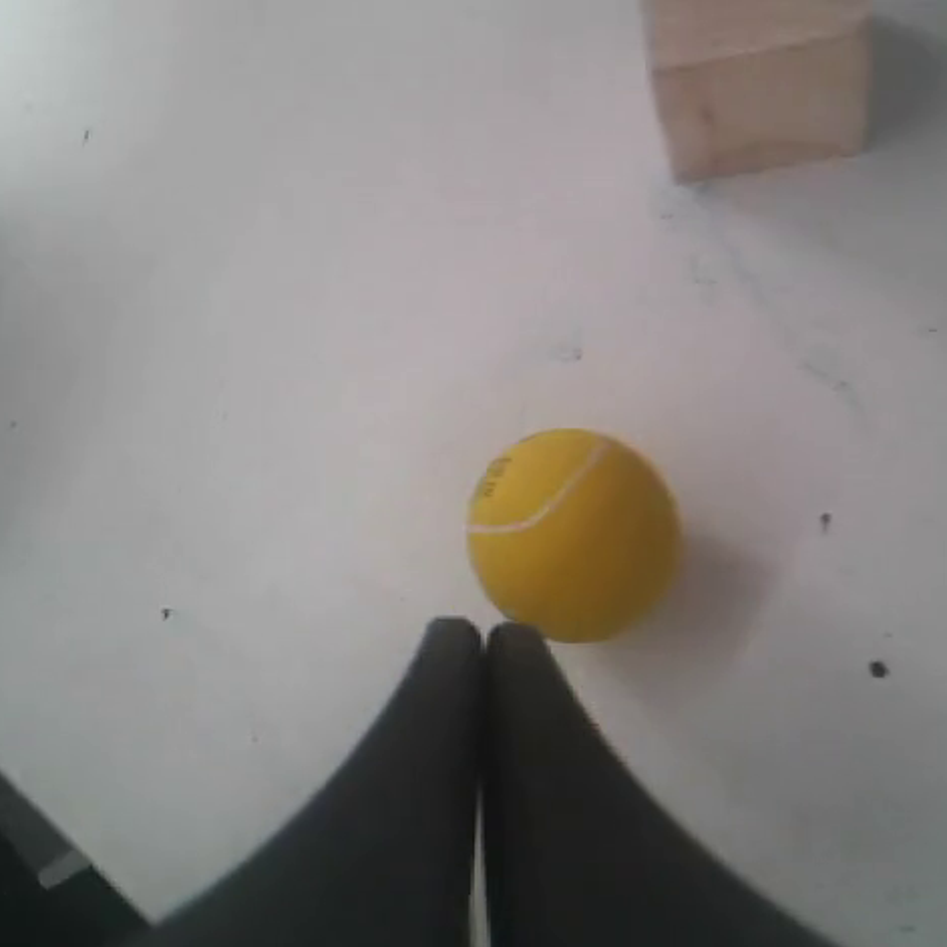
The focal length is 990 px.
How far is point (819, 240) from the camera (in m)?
0.314
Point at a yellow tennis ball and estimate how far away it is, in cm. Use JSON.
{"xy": [574, 521], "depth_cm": 24.3}
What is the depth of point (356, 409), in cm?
34.7
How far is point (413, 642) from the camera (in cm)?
31.6
